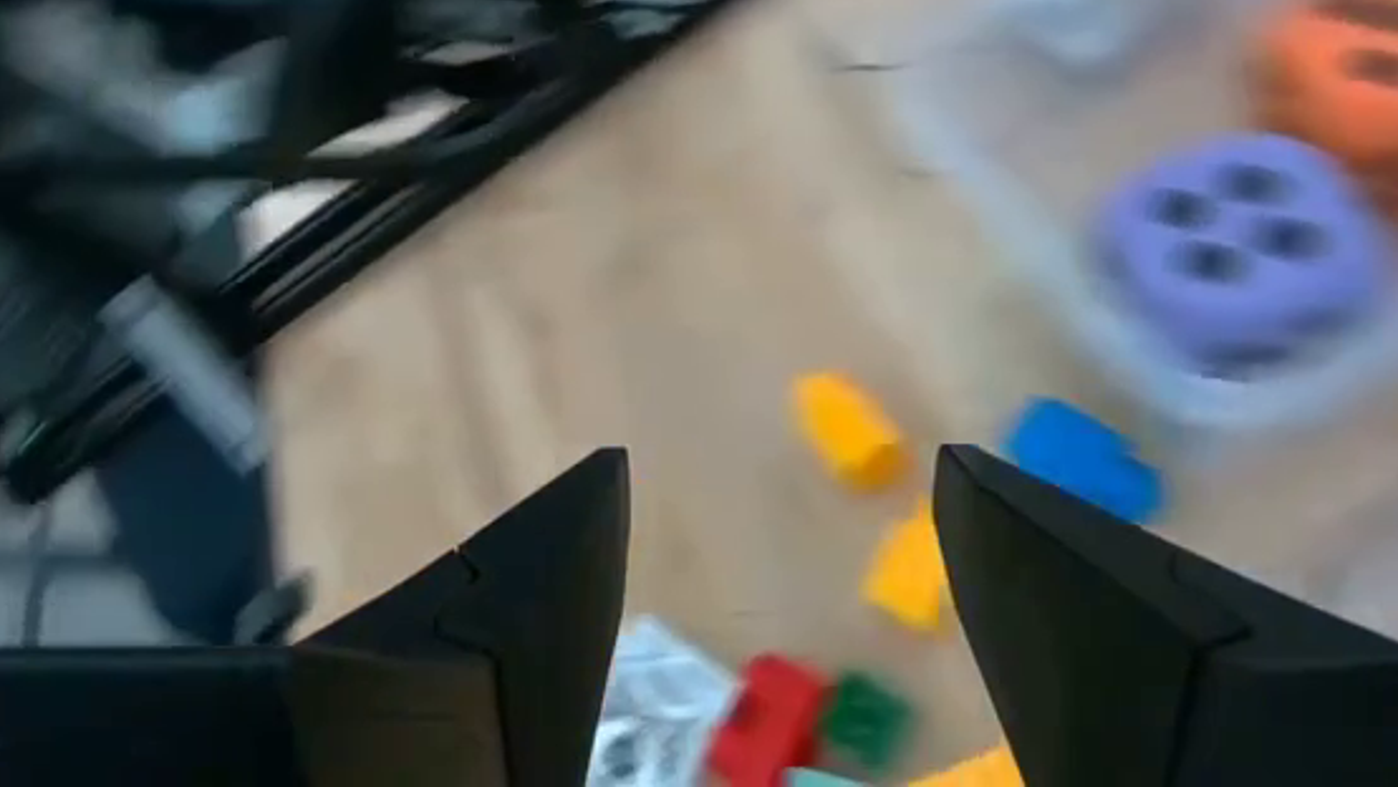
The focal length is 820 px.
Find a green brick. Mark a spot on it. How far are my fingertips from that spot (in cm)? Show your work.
Where the fingertips would meet: pixel (779, 476), depth ~ 10.9 cm
Green brick: pixel (866, 720), depth ~ 34.2 cm
Ahead = object depth - fingertip depth = 34.2 - 10.9 = 23.3 cm
Right of the fingertips ~ 6.0 cm
Down from the fingertips ~ 14.2 cm
Straight-line distance = sqrt(ahead**2 + right**2 + down**2) = sqrt(23.3**2 + 6.0**2 + 14.2**2) = 27.9 cm
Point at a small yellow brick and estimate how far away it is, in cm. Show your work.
Position in the image: (851, 432)
Opposite edges: (805, 377), (890, 483)
Span in the image = sqrt((890 - 805)**2 + (483 - 377)**2) = 136 px
Actual span ~ 6.6 cm
Depth = focal length * actual span / span in the image = 820 * 6.6 / 136 = 39.8 cm
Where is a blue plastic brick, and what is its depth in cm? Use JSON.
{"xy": [1068, 450], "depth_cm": 34.1}
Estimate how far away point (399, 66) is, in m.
0.218
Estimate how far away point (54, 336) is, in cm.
102.5
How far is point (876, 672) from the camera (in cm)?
36.5
